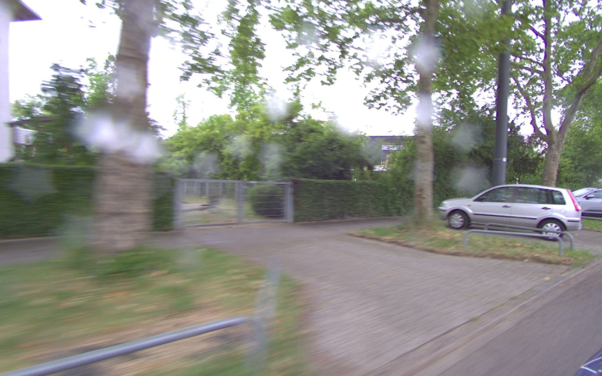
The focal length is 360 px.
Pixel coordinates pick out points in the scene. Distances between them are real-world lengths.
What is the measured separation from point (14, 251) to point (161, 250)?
2.36 meters

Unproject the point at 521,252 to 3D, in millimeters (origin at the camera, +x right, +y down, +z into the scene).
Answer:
(4626, 1312, 7469)

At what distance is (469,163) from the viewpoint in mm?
19102

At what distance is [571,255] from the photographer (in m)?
7.36

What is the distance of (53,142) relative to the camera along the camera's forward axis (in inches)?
329

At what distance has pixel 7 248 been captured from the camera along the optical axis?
6.31 meters

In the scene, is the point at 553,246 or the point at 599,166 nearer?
the point at 553,246

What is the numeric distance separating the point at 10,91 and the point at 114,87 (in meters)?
15.8

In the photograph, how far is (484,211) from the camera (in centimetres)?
1099

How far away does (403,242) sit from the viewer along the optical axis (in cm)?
828

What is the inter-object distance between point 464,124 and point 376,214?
7.52 m

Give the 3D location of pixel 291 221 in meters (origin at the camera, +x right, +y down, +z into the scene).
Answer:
(-0.28, 1.03, 11.35)

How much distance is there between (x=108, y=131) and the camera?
15.7ft

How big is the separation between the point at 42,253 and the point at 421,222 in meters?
8.10

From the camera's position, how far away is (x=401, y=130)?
16876 millimetres

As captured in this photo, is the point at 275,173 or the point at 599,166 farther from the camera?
the point at 599,166

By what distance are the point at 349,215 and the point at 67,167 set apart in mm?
8729

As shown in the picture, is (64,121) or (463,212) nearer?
(64,121)

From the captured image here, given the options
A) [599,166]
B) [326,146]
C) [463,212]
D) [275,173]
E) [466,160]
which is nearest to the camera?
[463,212]

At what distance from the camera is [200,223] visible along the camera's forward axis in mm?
10209

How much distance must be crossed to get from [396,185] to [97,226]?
1218 centimetres

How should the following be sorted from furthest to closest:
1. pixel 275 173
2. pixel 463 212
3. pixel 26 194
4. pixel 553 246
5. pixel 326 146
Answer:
pixel 326 146 → pixel 275 173 → pixel 463 212 → pixel 553 246 → pixel 26 194

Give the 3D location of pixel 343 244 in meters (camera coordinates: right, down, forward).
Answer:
(0.94, 1.20, 7.93)
